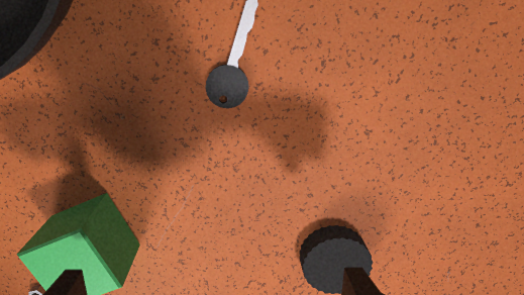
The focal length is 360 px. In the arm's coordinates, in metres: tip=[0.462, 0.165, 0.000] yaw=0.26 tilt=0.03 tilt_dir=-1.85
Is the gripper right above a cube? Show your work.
Cube: at (84, 247)
Spot straight below the gripper: (220, 204)
Gap right in the image ~ -0.062 m
Gap up in the image ~ -0.001 m
Image right, in the arm's axes = (cos(yaw), sin(yaw)) = (cos(0.26), sin(0.26)) = (0.966, 0.257)
Image up, in the arm's axes = (-sin(yaw), cos(yaw)) = (-0.257, 0.966)
Move = gap right * image right + gap up * image up = -0.062 * (0.966, 0.257) + (-0.001) * (-0.257, 0.966) = (-0.060, -0.017) m
Goal = tip + move = (0.462, 0.165) + (-0.060, -0.017) = (0.402, 0.148) m
Distance to move = sqrt((-0.060)**2 + (-0.017)**2) = 0.062 m
Lined up (within 0.02 m)? 0.062 >= 0.02, so no
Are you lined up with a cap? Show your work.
Cap: at (332, 257)
Spot straight below the gripper: (220, 204)
Gap right in the image ~ 0.061 m
Gap up in the image ~ -0.027 m
Image right, in the arm's axes = (cos(yaw), sin(yaw)) = (cos(0.26), sin(0.26)) = (0.966, 0.257)
Image up, in the arm's axes = (-sin(yaw), cos(yaw)) = (-0.257, 0.966)
Move = gap right * image right + gap up * image up = 0.061 * (0.966, 0.257) + (-0.027) * (-0.257, 0.966) = (0.066, -0.010) m
Goal = tip + move = (0.462, 0.165) + (0.066, -0.010) = (0.528, 0.155) m
Distance to move = sqrt(0.066**2 + (-0.010)**2) = 0.067 m
Lined up (within 0.02 m)? 0.067 >= 0.02, so no
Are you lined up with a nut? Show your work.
Nut: at (35, 292)
Spot straight below the gripper: (220, 204)
Gap right in the image ~ -0.117 m
Gap up in the image ~ -0.059 m
Image right, in the arm's axes = (cos(yaw), sin(yaw)) = (cos(0.26), sin(0.26)) = (0.966, 0.257)
Image up, in the arm's axes = (-sin(yaw), cos(yaw)) = (-0.257, 0.966)
Move = gap right * image right + gap up * image up = -0.117 * (0.966, 0.257) + (-0.059) * (-0.257, 0.966) = (-0.098, -0.087) m
Goal = tip + move = (0.462, 0.165) + (-0.098, -0.087) = (0.364, 0.078) m
Distance to move = sqrt((-0.098)**2 + (-0.087)**2) = 0.131 m
Lined up (within 0.02 m)? 0.131 >= 0.02, so no
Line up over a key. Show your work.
Key: at (230, 73)
Spot straight below the gripper: (220, 204)
Gap right in the image ~ 0.007 m
Gap up in the image ~ 0.073 m
Image right, in the arm's axes = (cos(yaw), sin(yaw)) = (cos(0.26), sin(0.26)) = (0.966, 0.257)
Image up, in the arm's axes = (-sin(yaw), cos(yaw)) = (-0.257, 0.966)
Move = gap right * image right + gap up * image up = 0.007 * (0.966, 0.257) + 0.073 * (-0.257, 0.966) = (-0.012, 0.072) m
Goal = tip + move = (0.462, 0.165) + (-0.012, 0.072) = (0.450, 0.237) m
Distance to move = sqrt((-0.012)**2 + 0.072**2) = 0.073 m
Already lined up (within 0.02 m)? 0.073 >= 0.02, so no
